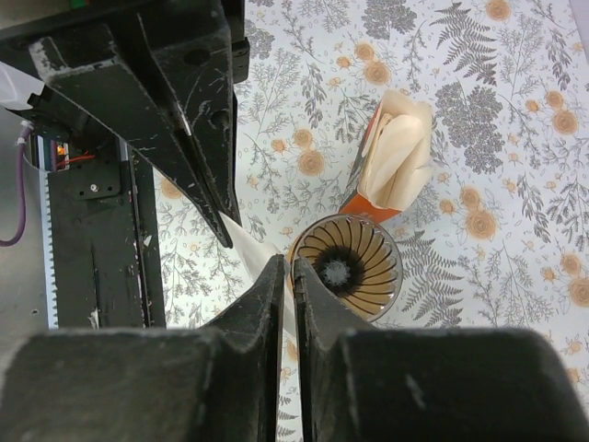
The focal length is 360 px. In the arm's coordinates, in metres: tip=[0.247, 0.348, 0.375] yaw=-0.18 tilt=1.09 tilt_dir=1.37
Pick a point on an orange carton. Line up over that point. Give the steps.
Orange carton: at (391, 172)
Spot straight below the gripper: (278, 287)
Gap right in the picture: about 0.129 m
Gap up in the picture: about 0.125 m
Picture right, in the arm's axes = (cos(yaw), sin(yaw)) = (cos(-0.18), sin(-0.18)) = (0.984, -0.179)
Picture up, in the arm's axes = (-sin(yaw), cos(yaw)) = (0.179, 0.984)
Move = gap right * picture right + gap up * picture up = 0.129 * (0.984, -0.179) + 0.125 * (0.179, 0.984) = (0.149, 0.100) m
New position = tip + move = (0.247, 0.348) + (0.149, 0.100) = (0.396, 0.448) m
Distance to move = sqrt(0.149^2 + 0.100^2) = 0.179 m
Already lined up (within 0.02 m)? 0.179 >= 0.02, so no
